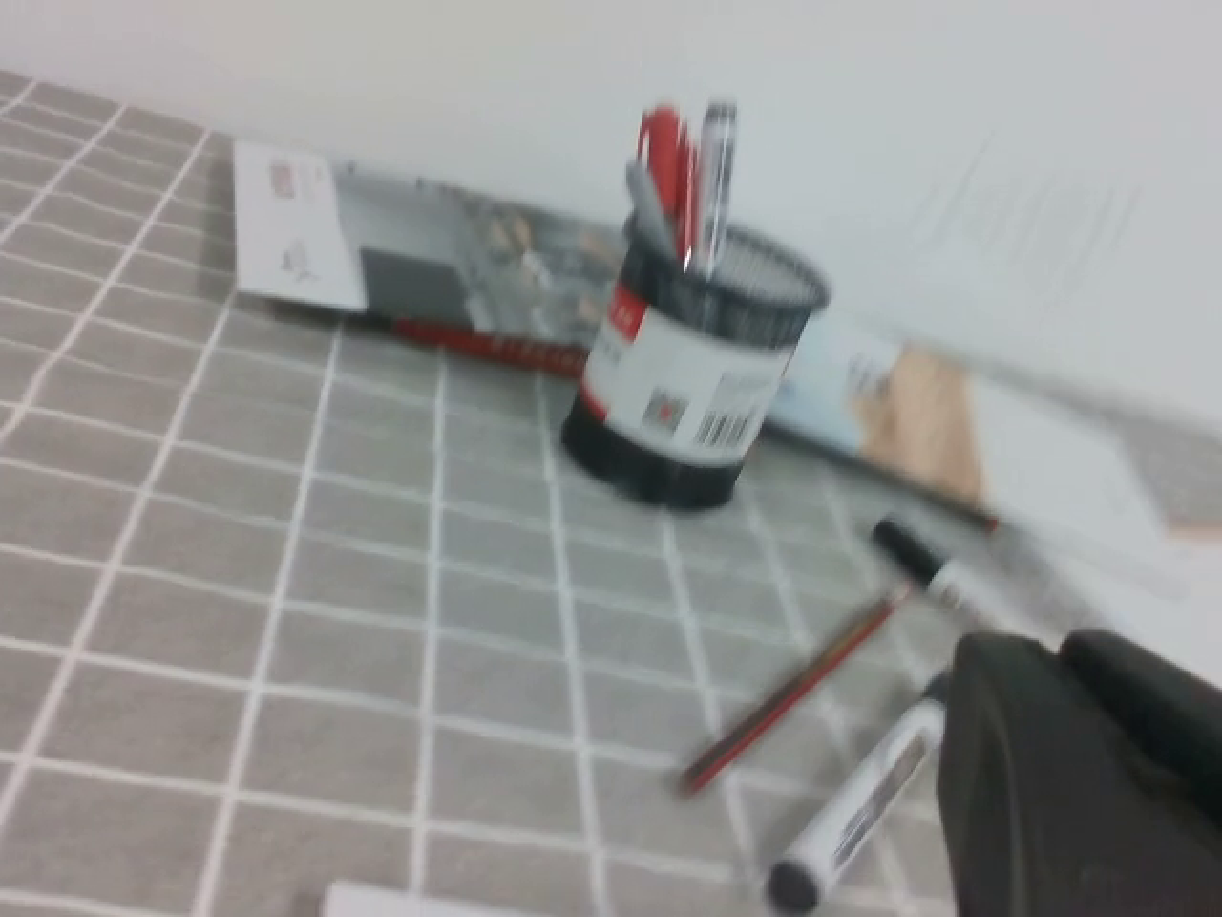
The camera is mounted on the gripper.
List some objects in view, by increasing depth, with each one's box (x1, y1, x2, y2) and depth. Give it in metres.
white marker: [766, 672, 949, 915]; 0.317 m
black pen holder: [561, 220, 831, 510]; 0.461 m
silver pen: [626, 160, 676, 260]; 0.465 m
red pen: [638, 105, 680, 224]; 0.479 m
red pen: [676, 126, 699, 269]; 0.492 m
silver pen: [693, 101, 737, 277]; 0.493 m
white marker: [871, 516, 1071, 650]; 0.496 m
magazine: [235, 141, 1167, 581]; 0.597 m

